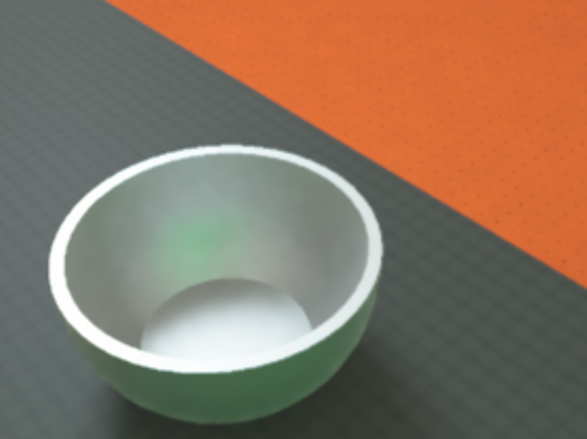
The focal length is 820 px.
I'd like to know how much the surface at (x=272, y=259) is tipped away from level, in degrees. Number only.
51

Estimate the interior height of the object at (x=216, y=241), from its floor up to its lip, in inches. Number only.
1.7

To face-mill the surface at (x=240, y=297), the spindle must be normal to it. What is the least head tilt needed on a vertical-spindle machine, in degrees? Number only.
0

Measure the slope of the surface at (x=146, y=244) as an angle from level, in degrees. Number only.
65

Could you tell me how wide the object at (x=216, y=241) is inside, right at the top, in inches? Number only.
3.5

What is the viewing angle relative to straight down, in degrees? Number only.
49

